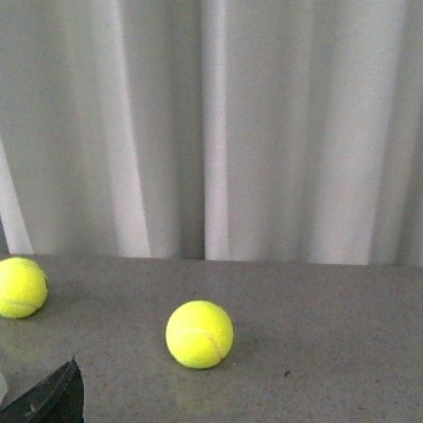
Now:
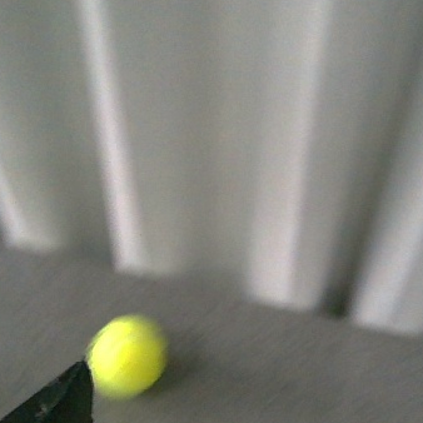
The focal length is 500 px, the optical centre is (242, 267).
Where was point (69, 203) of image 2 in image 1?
out of view
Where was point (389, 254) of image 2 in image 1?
[211, 188]
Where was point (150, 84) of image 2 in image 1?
[13, 79]
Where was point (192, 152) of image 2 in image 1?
[54, 136]
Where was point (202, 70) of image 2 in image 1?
[51, 70]
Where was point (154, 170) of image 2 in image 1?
[25, 150]
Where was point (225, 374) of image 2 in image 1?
[101, 298]
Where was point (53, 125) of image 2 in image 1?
out of view
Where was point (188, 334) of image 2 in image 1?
[69, 281]
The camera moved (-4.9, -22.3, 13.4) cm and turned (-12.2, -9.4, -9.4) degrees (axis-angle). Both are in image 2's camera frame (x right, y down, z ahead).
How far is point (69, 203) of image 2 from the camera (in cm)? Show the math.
Same point in image 1: out of view, so can't triangulate
Estimated depth ≈ 58.9 cm
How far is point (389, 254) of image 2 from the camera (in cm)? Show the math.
Same point in image 1: (211, 188)
Lens distortion: small
With the camera's turn undone = (211, 188) rotated by (12.2, 9.4, 9.4) degrees = (317, 75)
Parallax in y = 75 - 254 = -179 px
Pixels from centre = 75 - 267 = -192 px
Depth = (focal length · move down - pixels from centre · move ahead) / parallax = (500 · (-22.3) - (-192) · 13.4) / (-179) = (-11150 - (-2572.8)) / (-179) = -8577.2 / (-179) = 47.9 cm
